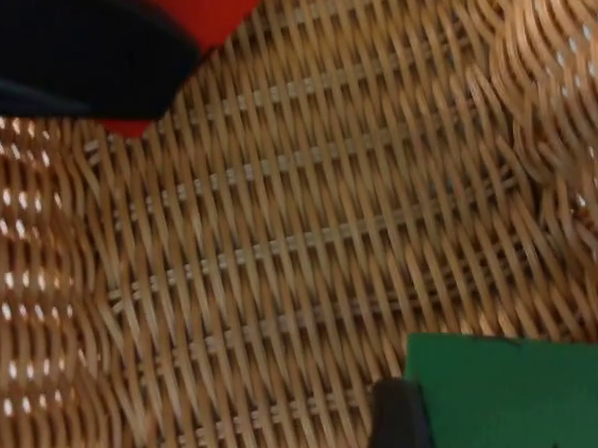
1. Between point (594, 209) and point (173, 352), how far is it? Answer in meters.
0.123 meters
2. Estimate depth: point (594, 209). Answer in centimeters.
17.2 centimeters
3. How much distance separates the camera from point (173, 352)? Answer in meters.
0.187 meters
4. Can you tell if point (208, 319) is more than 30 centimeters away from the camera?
no
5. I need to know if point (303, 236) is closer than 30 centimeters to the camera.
yes
